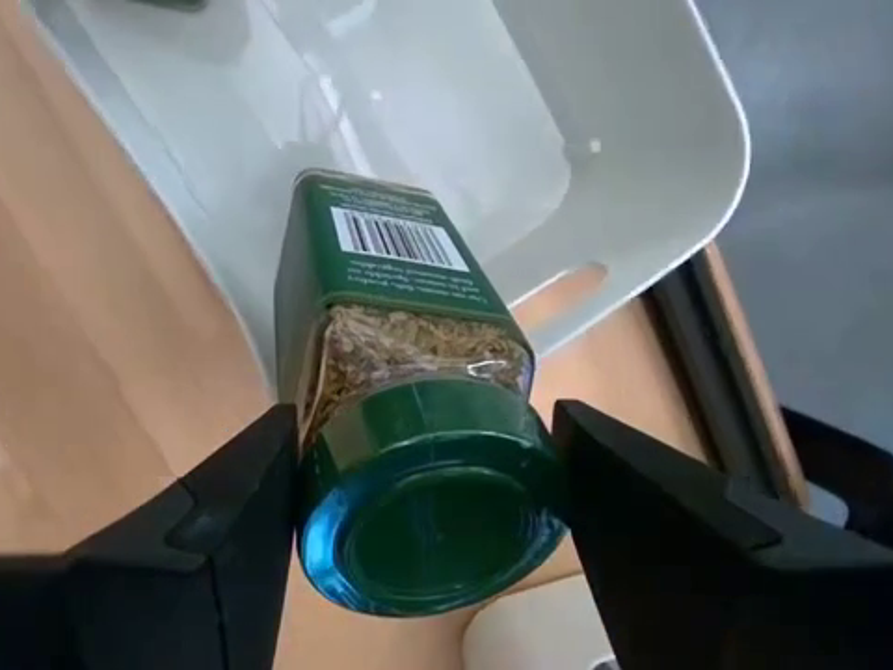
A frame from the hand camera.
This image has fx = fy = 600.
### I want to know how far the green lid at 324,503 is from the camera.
8.6 cm

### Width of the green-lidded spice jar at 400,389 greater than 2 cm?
yes

